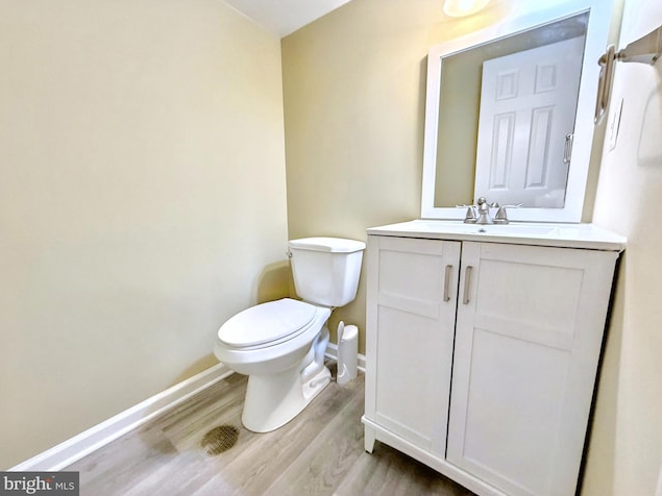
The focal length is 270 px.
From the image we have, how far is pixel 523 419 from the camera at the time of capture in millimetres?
798

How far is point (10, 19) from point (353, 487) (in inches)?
78.3

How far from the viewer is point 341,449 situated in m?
1.18

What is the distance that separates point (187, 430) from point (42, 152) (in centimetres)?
128

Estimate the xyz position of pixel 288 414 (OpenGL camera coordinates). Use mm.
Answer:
(-207, -806, -1335)

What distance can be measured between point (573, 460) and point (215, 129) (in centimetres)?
190

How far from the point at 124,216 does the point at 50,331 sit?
0.51 meters

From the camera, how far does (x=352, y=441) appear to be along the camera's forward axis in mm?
1218

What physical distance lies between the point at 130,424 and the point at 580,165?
2.18 meters

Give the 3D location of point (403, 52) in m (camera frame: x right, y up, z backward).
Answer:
(0.35, 0.94, -1.32)

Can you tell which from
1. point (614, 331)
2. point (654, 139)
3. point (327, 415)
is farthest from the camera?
point (327, 415)

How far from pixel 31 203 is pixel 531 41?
6.38ft

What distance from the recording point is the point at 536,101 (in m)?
1.07

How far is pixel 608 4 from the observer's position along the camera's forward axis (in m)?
0.91

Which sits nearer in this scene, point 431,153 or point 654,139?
point 654,139

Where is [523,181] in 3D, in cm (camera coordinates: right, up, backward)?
(79, 27, -112)

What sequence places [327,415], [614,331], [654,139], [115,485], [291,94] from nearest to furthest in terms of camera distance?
1. [654,139]
2. [614,331]
3. [115,485]
4. [327,415]
5. [291,94]

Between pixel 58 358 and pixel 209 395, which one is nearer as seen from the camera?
pixel 58 358

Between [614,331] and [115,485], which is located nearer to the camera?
[614,331]

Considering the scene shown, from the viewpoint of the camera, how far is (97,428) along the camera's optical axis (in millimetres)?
1193

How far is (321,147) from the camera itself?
1675 millimetres

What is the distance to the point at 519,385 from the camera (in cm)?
79

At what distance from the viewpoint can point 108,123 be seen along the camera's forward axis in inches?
44.2
